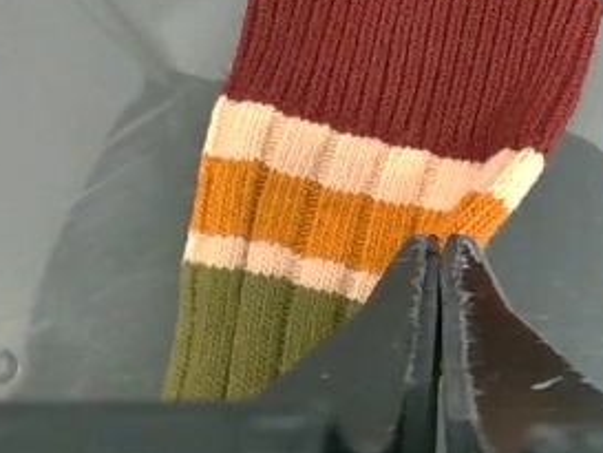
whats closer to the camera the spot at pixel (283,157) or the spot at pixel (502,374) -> spot at pixel (502,374)
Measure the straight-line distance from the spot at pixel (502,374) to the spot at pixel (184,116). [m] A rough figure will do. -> 0.11
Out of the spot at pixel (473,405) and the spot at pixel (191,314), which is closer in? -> spot at pixel (473,405)
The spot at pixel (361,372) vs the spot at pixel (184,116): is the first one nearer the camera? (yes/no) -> Yes
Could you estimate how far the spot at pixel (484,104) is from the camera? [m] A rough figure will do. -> 0.16
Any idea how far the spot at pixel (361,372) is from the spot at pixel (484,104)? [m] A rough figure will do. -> 0.09
